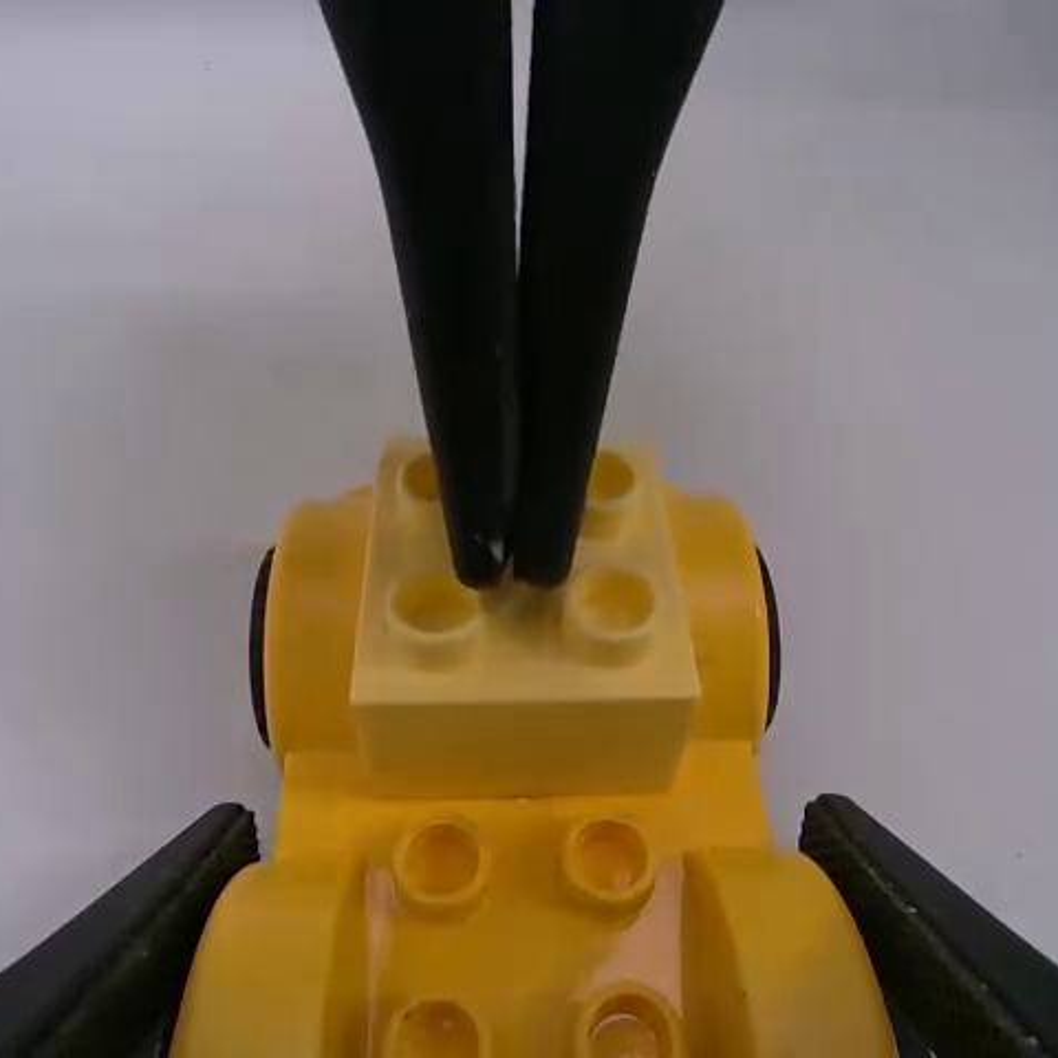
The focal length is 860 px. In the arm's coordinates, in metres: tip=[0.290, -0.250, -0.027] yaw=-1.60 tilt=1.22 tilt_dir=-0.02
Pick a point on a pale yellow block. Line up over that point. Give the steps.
Pale yellow block: pixel (525, 715)
Where the gripper would land: (536, 849)
Offset right in the picture ≈ 0.000 m
Offset up in the picture ≈ 0.001 m
Picture right, in the arm's axes = (cos(yaw), sin(yaw)) = (cos(-1.60), sin(-1.60)) = (-0.029, -1.000)
Picture up, in the arm's axes = (-sin(yaw), cos(yaw)) = (1.000, -0.029)
Move = offset right × picture right + offset up × picture up = 0.000 × (-0.029, -1.000) + 0.001 × (1.000, -0.029) = (0.001, 0.000) m
Goal = tip + move = (0.290, -0.250) + (0.001, 0.000) = (0.291, -0.250) m
Length of the move = √(0.001² + 0.000²) = 0.001 m
Lined up before moving (within 0.02 m)? 0.001 < 0.02, so yes
